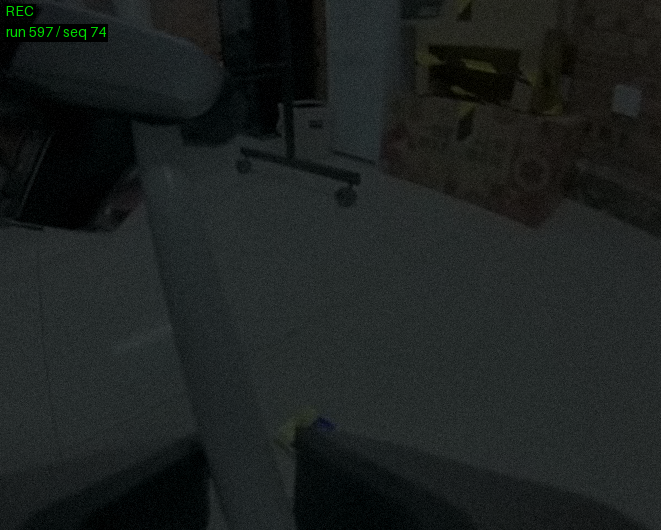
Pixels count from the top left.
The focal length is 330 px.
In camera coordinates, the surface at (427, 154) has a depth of one hundred two centimetres.
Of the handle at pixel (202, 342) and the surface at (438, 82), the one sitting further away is the surface at (438, 82).
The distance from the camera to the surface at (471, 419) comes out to forty-three centimetres.
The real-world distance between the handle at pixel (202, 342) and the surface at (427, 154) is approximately one hundred six centimetres.
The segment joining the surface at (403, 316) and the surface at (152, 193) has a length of fifty-four centimetres.
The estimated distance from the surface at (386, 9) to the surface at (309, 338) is one hundred five centimetres.
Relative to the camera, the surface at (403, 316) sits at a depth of fifty-nine centimetres.
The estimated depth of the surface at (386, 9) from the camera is ninety-three centimetres.
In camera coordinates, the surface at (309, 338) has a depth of fifty-four centimetres.
